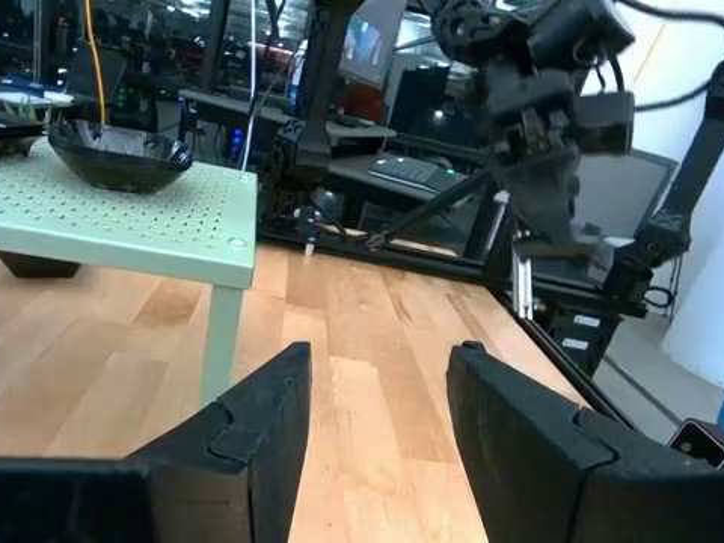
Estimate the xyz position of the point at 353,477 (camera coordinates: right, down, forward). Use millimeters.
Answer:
(-6, 137, 322)

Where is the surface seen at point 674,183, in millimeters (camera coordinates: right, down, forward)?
(499, -141, 819)

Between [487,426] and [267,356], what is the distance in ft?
1.215

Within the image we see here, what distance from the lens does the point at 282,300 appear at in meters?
0.553

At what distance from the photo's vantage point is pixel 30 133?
31.5 centimetres

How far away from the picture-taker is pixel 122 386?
345mm

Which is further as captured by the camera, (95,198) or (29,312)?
(29,312)

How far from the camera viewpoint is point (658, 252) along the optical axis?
0.857 metres

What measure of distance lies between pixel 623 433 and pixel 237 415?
5.3 cm

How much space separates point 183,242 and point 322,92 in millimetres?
478

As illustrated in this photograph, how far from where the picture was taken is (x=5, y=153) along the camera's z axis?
30.1cm

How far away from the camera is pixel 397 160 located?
1.396 meters

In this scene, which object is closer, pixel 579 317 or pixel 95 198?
pixel 95 198

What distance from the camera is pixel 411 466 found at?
0.349 meters

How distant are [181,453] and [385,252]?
0.737m

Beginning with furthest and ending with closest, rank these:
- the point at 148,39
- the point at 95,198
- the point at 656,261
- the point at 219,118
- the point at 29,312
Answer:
the point at 148,39 > the point at 219,118 > the point at 656,261 > the point at 29,312 > the point at 95,198

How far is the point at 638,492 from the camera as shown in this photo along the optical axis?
0.163 ft

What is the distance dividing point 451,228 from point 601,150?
46.1 cm

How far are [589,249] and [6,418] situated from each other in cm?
43.2

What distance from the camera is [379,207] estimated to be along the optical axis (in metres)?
1.124

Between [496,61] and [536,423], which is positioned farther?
[496,61]

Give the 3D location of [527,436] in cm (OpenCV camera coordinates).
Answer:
(2.3, 2.3, 7.1)

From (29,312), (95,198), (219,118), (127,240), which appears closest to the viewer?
(127,240)
